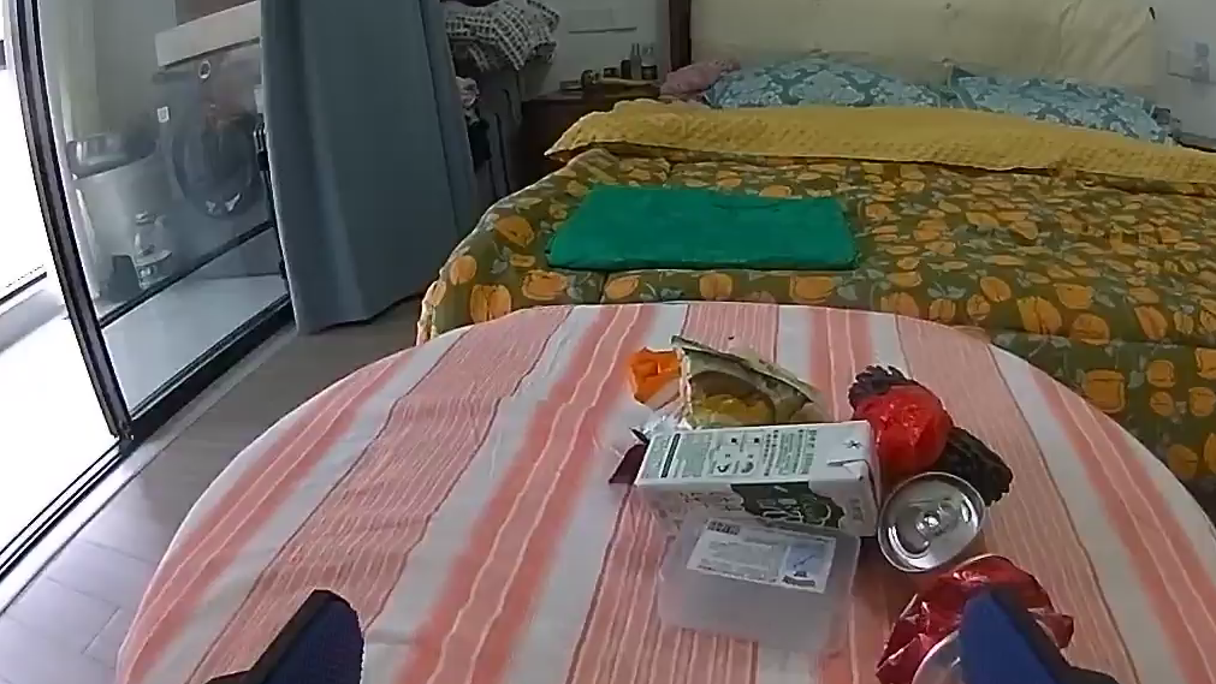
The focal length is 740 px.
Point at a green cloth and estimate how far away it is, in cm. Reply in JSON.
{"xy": [626, 225], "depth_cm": 87.1}
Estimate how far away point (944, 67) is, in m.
2.125
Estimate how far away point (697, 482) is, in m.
0.367
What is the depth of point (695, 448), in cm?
38.3
